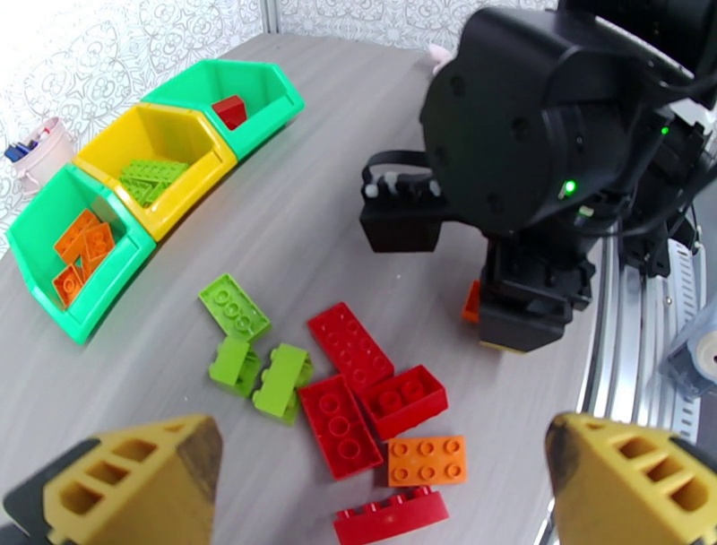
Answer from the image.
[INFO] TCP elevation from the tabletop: 153 millimeters
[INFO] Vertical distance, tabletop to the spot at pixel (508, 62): 217 millimeters
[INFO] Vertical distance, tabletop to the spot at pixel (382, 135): 0 millimeters
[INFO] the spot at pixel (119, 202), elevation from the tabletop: 69 millimeters
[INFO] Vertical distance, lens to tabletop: 254 millimeters
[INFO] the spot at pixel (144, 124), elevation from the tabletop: 51 millimeters
